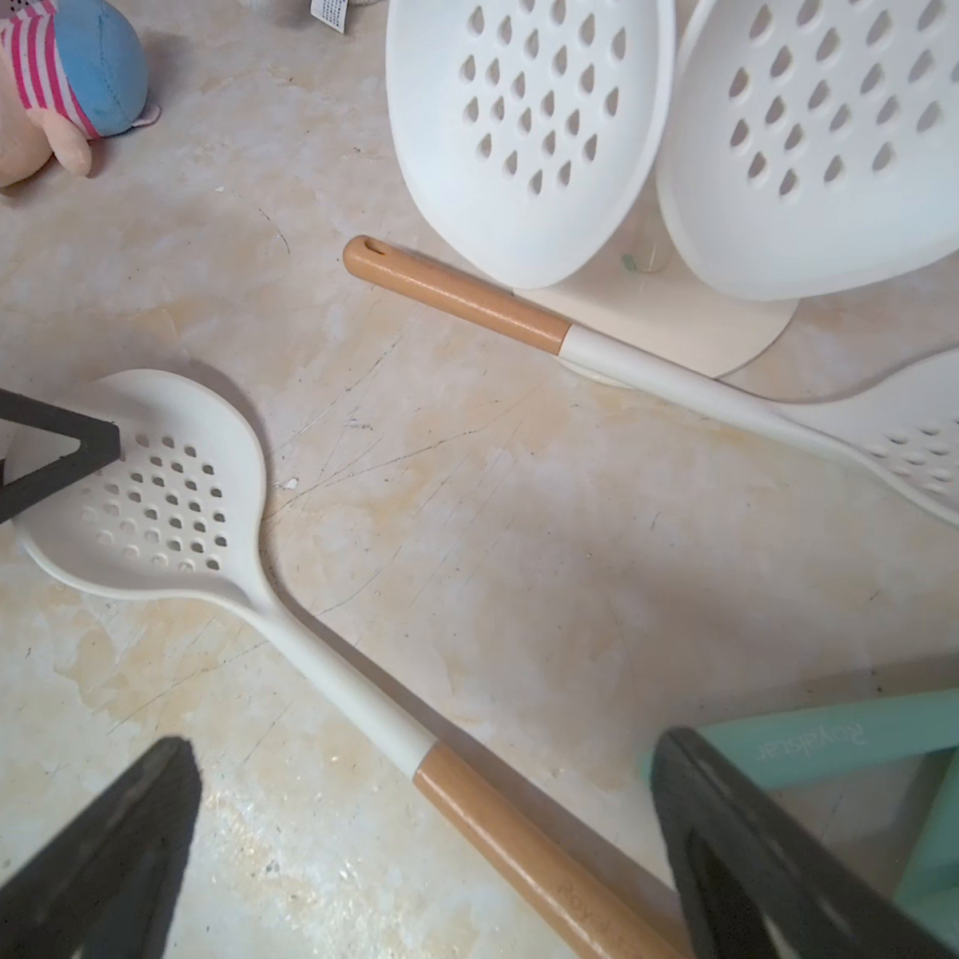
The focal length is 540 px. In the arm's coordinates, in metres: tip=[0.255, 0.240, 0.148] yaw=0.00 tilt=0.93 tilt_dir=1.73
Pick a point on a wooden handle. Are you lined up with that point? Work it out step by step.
Wooden handle: pixel (519, 848)
Going straight down, the gripper lands at: (491, 764)
Offset right in the image ≈ 0.010 m
Offset up in the image ≈ -0.024 m
Image right, in the arm's axes = (cos(yaw), sin(yaw)) = (cos(0.00), sin(0.00)) = (1.000, 0.000)
Image up, in the arm's axes = (-sin(yaw), cos(yaw)) = (0.000, 1.000)
Move = offset right · image right + offset up · image up = 0.010 · (1.000, 0.000) + (-0.024) · (0.000, 1.000) = (0.010, -0.024) m
New position = tip + move = (0.255, 0.240) + (0.010, -0.024) = (0.265, 0.216) m
Length of the move = √(0.010² + (-0.024)²) = 0.026 m
Lined up (within 0.02 m)? 0.026 ≥ 0.02, so no
